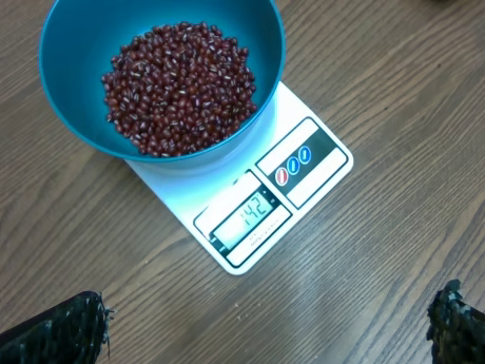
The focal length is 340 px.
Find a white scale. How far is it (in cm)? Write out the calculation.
Pixel: (241, 198)
Endpoints: (181, 222), (306, 105)
Span in the image = √((306 - 181)² + (222 - 105)²) = 171 px
Real span ≈ 15.2 cm
Depth = focal length · real span / span in the image = 340 · 15.2 / 171 = 30.2 cm
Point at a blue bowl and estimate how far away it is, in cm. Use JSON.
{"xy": [92, 25], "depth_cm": 26.6}
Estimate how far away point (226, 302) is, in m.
0.297
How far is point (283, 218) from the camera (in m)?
0.298
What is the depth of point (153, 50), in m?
0.287
